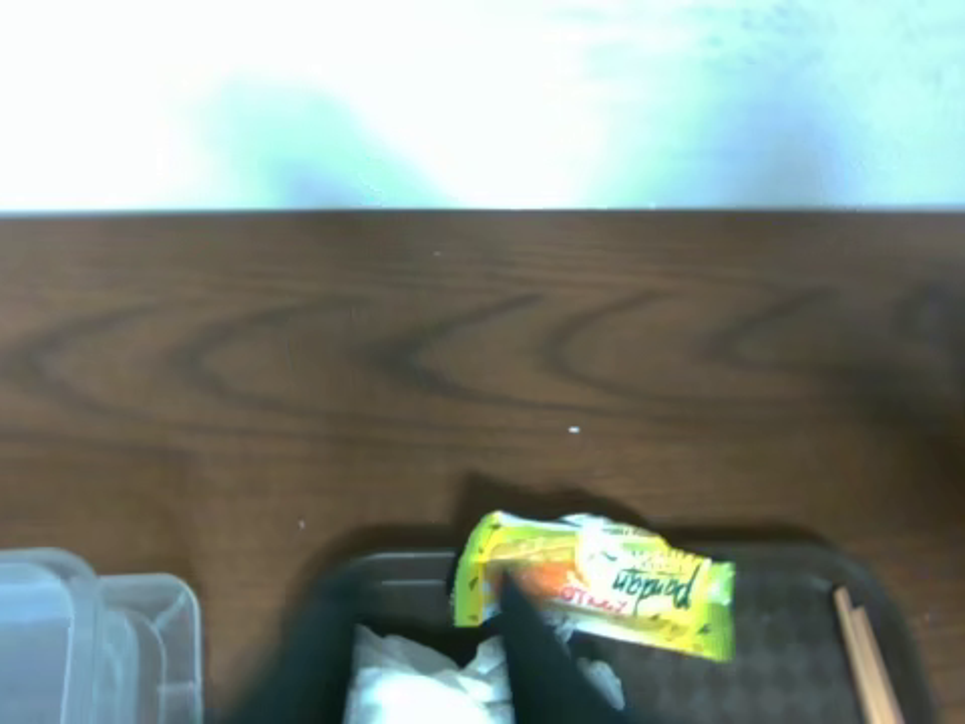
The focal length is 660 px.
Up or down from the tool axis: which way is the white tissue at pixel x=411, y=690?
Move down.
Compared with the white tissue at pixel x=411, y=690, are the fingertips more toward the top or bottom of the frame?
The fingertips are nearer the top of the frame than the white tissue at pixel x=411, y=690.
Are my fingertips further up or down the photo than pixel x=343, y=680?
The fingertips are further up in the photo.
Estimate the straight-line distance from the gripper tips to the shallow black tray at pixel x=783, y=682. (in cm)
It's 30.1 centimeters.
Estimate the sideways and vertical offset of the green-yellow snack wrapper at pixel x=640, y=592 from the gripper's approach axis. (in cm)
Shift 10.5 centimeters right and 16.1 centimeters down.
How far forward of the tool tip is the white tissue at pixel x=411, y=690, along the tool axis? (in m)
0.103 meters from the fingertips.
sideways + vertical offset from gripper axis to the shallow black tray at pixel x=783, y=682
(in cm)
It's 17.4 centimeters right and 20.1 centimeters down.
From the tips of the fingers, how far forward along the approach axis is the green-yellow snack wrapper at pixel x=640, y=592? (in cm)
Roughly 15.9 centimeters ahead of the tips.
